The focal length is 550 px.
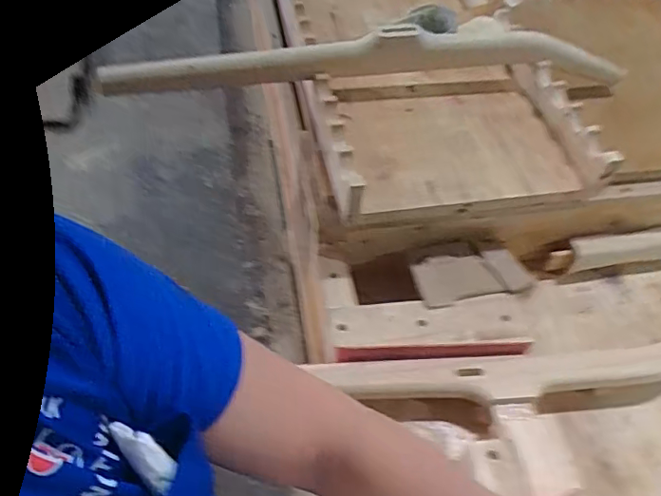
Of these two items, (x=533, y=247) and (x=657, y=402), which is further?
(x=533, y=247)

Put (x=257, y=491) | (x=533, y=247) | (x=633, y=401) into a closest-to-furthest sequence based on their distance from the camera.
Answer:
(x=257, y=491) → (x=633, y=401) → (x=533, y=247)

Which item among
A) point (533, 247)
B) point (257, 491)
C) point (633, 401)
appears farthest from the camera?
point (533, 247)

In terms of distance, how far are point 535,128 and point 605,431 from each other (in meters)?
0.42

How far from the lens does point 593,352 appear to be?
0.72 m

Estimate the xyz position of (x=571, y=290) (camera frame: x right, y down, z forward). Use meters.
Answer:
(0.365, 0.064, 0.837)

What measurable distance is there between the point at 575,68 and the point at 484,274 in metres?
0.36

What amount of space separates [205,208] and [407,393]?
129.0 centimetres

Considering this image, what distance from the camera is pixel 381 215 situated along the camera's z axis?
0.67 meters

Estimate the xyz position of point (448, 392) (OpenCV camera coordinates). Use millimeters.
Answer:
(143, 175, 668)

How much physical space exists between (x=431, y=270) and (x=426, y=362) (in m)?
0.12

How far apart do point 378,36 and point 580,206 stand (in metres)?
0.37

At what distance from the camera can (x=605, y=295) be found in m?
0.84

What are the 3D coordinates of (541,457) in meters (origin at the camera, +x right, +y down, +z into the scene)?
(0.247, 0.244, 0.645)

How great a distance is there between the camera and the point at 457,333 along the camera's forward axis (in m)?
0.68

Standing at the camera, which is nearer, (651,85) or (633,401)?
(633,401)

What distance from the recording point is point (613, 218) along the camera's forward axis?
0.81 meters

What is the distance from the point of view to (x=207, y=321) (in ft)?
1.03

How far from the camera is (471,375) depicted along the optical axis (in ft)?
2.20

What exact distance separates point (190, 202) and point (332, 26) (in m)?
1.05

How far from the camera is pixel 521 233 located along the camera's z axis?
79.5 centimetres

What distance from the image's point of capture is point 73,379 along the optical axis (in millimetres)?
234

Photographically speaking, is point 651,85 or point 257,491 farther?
point 651,85
